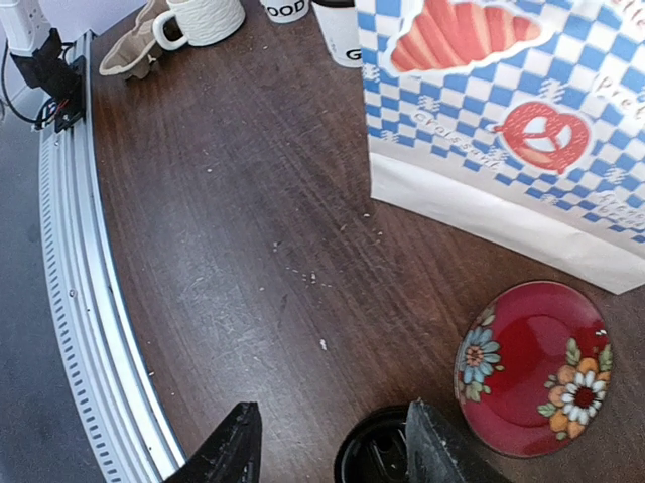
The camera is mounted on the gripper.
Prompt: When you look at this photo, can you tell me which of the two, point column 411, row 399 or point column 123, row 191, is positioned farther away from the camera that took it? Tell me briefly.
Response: Point column 123, row 191, I'd say.

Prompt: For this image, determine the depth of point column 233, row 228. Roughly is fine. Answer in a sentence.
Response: It's 34cm away.

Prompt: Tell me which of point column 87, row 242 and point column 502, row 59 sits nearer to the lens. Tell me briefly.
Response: Going with point column 502, row 59.

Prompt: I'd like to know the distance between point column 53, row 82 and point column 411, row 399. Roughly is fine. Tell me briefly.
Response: About 69cm, straight-line.

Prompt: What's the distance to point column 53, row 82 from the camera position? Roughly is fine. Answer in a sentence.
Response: That's 41cm.

